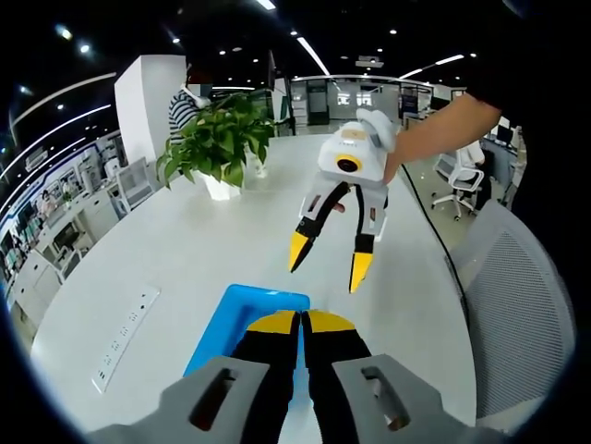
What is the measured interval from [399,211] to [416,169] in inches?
116.10

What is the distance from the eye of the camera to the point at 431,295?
0.846 feet

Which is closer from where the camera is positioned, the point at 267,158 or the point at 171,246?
the point at 171,246

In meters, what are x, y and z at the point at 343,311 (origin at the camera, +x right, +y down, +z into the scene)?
(0.068, 0.133, 0.269)

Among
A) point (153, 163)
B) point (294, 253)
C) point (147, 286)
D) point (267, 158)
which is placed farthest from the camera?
point (153, 163)

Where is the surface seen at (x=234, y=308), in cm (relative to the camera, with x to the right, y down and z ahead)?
(-9.8, 12.9, 26.3)

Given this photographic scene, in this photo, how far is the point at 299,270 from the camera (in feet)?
1.146

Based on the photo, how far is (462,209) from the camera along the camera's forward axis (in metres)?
1.683

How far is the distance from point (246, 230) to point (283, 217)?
0.101m

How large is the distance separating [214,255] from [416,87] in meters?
6.574

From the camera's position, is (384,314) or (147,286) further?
(147,286)

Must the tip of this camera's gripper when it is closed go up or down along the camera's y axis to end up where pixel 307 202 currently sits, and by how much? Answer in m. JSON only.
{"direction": "up", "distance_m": 0.085}

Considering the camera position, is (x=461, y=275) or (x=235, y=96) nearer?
(x=461, y=275)

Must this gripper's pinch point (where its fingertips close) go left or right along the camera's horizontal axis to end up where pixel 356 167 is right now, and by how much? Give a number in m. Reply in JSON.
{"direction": "right", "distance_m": 0.056}

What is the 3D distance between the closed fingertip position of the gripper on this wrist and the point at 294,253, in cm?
11.9

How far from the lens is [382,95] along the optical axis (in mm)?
4537

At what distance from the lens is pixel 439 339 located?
19.1 cm

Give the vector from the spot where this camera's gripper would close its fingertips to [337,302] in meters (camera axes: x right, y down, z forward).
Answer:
(0.056, 0.065, 0.168)

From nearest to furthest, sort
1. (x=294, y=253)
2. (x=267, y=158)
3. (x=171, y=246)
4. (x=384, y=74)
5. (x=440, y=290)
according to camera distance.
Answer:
(x=294, y=253), (x=440, y=290), (x=171, y=246), (x=267, y=158), (x=384, y=74)

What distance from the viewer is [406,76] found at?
389.0 cm

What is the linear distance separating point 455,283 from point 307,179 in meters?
0.576

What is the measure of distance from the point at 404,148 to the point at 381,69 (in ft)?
20.408

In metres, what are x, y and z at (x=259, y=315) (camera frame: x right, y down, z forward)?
(-0.060, 0.143, 0.272)

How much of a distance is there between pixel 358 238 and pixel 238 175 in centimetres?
42.8

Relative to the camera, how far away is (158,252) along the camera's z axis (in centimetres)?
42.5

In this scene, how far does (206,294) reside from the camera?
31.3cm

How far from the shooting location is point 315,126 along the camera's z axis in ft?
18.412
